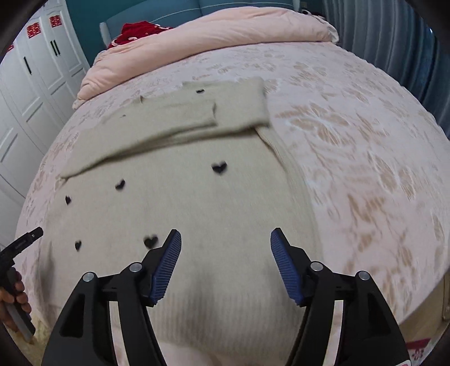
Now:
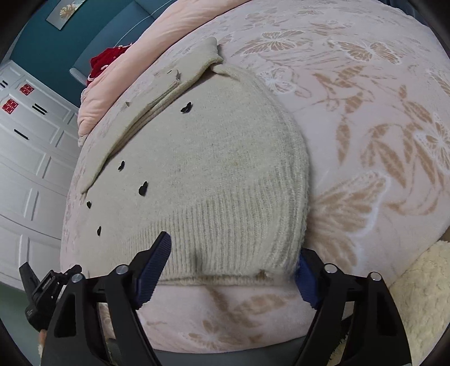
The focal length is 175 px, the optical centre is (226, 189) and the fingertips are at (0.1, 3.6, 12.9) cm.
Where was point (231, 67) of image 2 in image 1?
[277, 142]
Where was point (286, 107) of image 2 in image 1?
[317, 225]
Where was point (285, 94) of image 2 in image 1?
[319, 207]
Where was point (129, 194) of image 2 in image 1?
[129, 234]
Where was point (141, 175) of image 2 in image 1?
[148, 221]
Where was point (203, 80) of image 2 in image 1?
[243, 136]
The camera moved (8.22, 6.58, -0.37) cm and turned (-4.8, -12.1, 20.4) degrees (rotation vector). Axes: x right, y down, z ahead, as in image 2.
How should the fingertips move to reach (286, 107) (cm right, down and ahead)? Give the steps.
Match in image 1: (317, 225)
Lens distortion: too large to triangulate
Depth by eye ≈ 15.6 cm
Right of the camera ≈ 6.1 cm
Down from the camera ≈ -8.2 cm
From the fingertips = (right, down, depth) - fingertips = (6.1, -8.2, 15.6) - (0.1, 3.6, 12.9) = (6.0, -11.8, 2.7) cm
Between the fingers? no
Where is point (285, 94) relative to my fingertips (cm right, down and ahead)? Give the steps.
Match in image 1: (319, 207)
Lens distortion: large, but it has little effect on this depth
Corrected for the turn = (319, 207) rotated by (4.8, 12.1, -20.4) degrees = (371, 148)
Parallax in x = 371 - 285 = 86 px
Pixels from centre = 371 - 226 = 145 px
Depth = (focal length × move right - pixels from centre × move ahead) / parallax = (175 × 8.22 - 145 × (-0.37)) / 86 = (1438.5 - (-53.65)) / 86 = 1492.15 / 86 = 17.4 cm
Right of the camera ≈ 6.9 cm
Down from the camera ≈ -11.2 cm
From the fingertips = (right, down, depth) - fingertips = (6.9, -11.2, 17.4) - (0.1, 3.6, 12.9) = (6.8, -14.8, 4.5) cm
Between the fingers? no
